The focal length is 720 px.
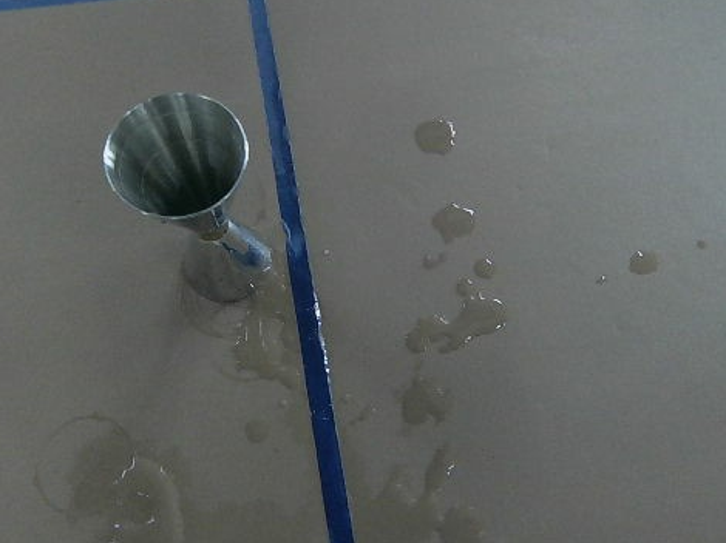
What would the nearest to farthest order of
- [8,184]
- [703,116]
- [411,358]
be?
1. [411,358]
2. [8,184]
3. [703,116]

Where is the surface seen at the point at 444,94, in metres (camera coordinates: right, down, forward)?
(0.044, -0.097, 0.388)

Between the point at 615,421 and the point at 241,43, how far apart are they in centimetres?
27.7

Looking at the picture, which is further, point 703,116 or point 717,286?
point 703,116

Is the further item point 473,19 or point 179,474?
point 473,19

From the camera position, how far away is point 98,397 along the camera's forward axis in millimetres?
334

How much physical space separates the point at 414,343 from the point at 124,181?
156mm

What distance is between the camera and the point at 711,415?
33.7 centimetres

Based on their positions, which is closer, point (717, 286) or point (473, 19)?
point (717, 286)

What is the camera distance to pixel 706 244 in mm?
365

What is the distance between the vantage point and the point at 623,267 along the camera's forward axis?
1.180ft

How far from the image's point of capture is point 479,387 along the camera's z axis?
1.113 ft

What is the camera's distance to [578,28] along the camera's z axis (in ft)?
1.329

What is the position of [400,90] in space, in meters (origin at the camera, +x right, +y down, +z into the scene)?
(0.021, -0.099, 0.389)

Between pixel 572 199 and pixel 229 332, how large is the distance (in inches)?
7.35

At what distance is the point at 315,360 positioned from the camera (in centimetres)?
34.1

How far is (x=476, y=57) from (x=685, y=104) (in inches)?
4.71

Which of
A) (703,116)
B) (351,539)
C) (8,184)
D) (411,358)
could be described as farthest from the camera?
(703,116)

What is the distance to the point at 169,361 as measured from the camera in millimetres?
340

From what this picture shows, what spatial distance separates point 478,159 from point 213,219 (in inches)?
6.53

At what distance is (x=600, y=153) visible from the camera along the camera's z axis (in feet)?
1.245

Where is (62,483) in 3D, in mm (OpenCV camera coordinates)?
(-130, 92, 322)

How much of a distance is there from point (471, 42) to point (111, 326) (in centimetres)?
24.4
